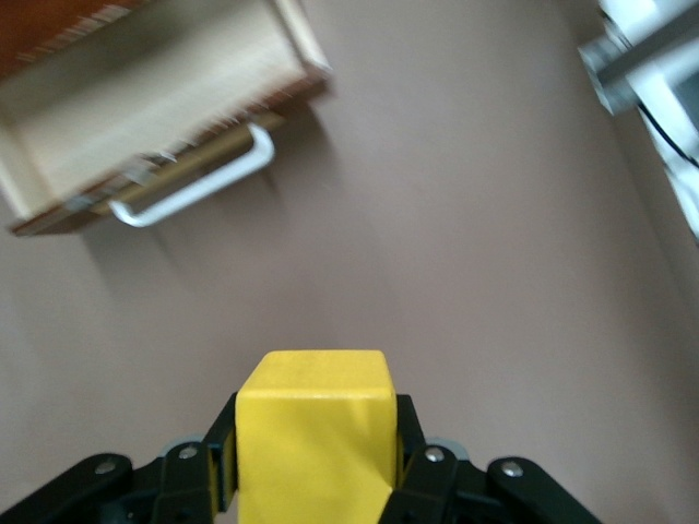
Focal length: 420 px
the cube @ (315, 431) depth estimate (centimetres) ... 12.8
the spot at pixel (93, 319) depth estimate (centimetres) ... 57.8
the spot at pixel (532, 289) depth estimate (centimetres) ... 56.5
the spot at pixel (572, 68) depth estimate (centimetres) ... 54.6
